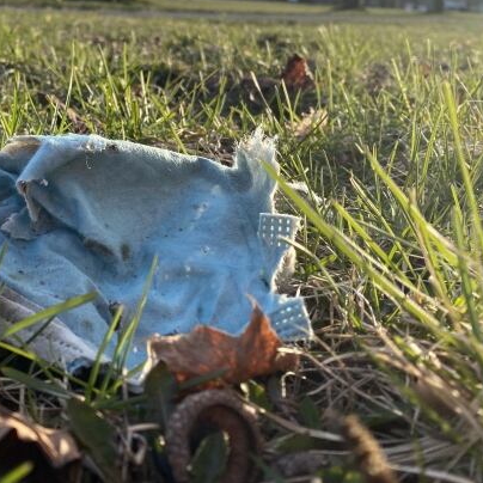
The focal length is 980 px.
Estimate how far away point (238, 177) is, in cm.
45.5
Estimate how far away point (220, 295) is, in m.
0.403
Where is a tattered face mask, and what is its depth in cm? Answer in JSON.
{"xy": [115, 240], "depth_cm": 42.9}
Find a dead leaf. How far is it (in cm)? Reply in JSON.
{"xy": [225, 353], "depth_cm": 35.1}
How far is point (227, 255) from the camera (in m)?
0.425
